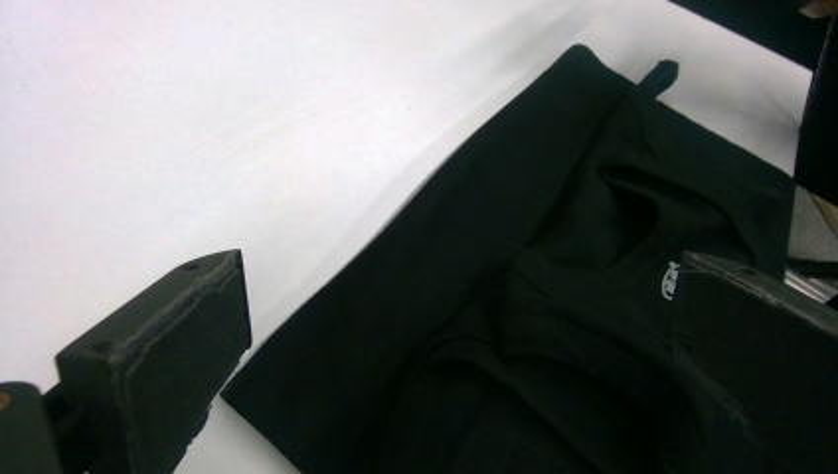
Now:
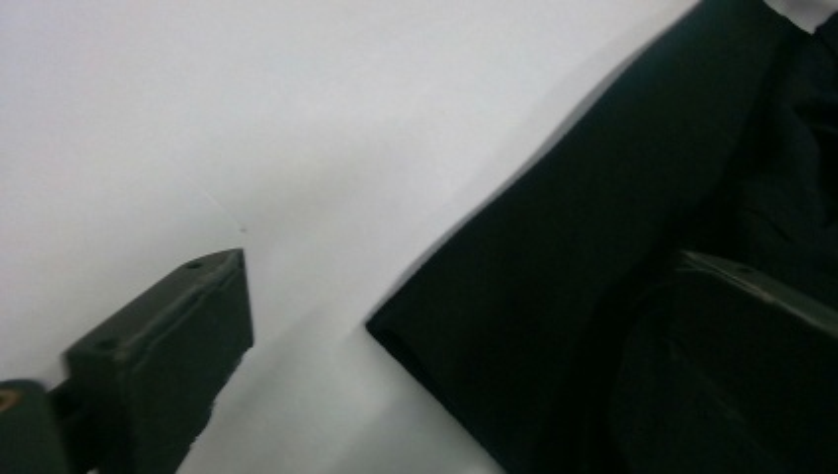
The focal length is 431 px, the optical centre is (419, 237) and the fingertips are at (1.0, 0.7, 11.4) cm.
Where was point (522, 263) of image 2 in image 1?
[346, 334]
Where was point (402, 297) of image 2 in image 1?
[244, 373]
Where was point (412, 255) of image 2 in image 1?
[259, 336]
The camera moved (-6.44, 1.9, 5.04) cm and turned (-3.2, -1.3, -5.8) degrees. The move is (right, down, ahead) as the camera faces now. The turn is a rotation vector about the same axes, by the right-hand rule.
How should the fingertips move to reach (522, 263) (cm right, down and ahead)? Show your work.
Match in image 1: (346, 334)
Lens distortion: small
With the camera's turn undone = (346, 334) rotated by (3.2, 1.3, 5.8) degrees = (349, 301)
Parallax in x = 349 - 522 = -173 px
Pixels from centre = 349 - 419 = -70 px
Depth = (focal length * move right - pixels from centre * move ahead) / parallax = (431 * (-6.44) - (-70) * 5.04) / (-173) = (-2775.64 - (-352.8)) / (-173) = -2422.84 / (-173) = 14.0 cm
Right of the camera = (x - centre x) * depth / focal length = (522 - 419) * 14.0 / 431 = 3.3 cm
Down from the camera = (y - centre y) * depth / focal length = (263 - 237) * 14.0 / 431 = 0.8 cm
Offset = (right, down, depth) - fingertips = (3.3, 0.8, 14.0) - (1.0, 0.7, 11.4) = (2.3, 0.1, 2.6) cm
Between the fingers? no
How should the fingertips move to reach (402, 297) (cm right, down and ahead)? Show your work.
Match in image 1: (244, 373)
Lens distortion: small
With the camera's turn undone = (244, 373) rotated by (3.2, 1.3, 5.8) degrees = (246, 329)
Parallax in x = 246 - 402 = -156 px
Pixels from centre = 246 - 419 = -173 px
Depth = (focal length * move right - pixels from centre * move ahead) / parallax = (431 * (-6.44) - (-173) * 5.04) / (-156) = (-2775.64 - (-871.92)) / (-156) = -1903.72 / (-156) = 12.2 cm
Right of the camera = (x - centre x) * depth / focal length = (402 - 419) * 12.2 / 431 = -0.5 cm
Down from the camera = (y - centre y) * depth / focal length = (297 - 237) * 12.2 / 431 = 1.7 cm
Offset = (right, down, depth) - fingertips = (-0.5, 1.7, 12.2) - (1.0, 0.7, 11.4) = (-1.5, 1.0, 0.8) cm
Between the fingers? maybe
